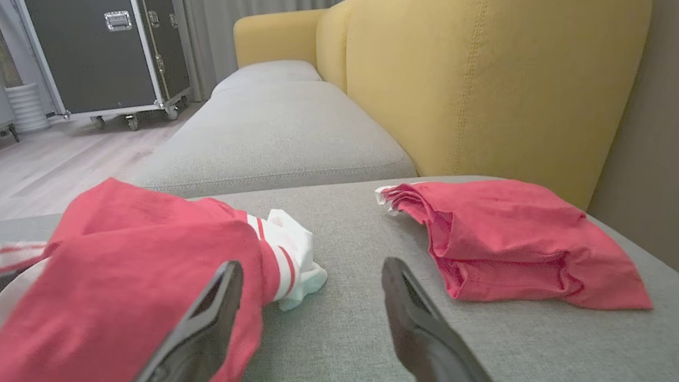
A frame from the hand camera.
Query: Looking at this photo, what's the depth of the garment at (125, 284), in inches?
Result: 5.9 in
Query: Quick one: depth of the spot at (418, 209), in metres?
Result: 0.290 m
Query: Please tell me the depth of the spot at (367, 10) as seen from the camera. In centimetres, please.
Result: 119.4 cm
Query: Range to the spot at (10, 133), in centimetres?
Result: 262.0 cm
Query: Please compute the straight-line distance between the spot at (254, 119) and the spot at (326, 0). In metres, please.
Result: 3.013 m
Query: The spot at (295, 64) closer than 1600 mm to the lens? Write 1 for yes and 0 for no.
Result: 0
